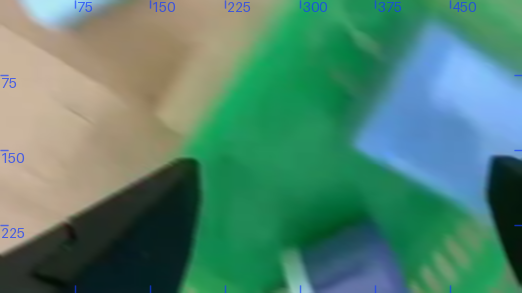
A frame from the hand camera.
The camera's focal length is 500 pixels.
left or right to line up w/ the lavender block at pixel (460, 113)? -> I'm going with right.
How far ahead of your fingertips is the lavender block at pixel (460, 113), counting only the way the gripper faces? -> Around 4.0 centimetres to go.
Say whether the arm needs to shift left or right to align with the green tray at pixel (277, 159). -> The green tray at pixel (277, 159)? left.
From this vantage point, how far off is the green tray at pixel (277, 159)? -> The green tray at pixel (277, 159) sits about 17.4 centimetres away.
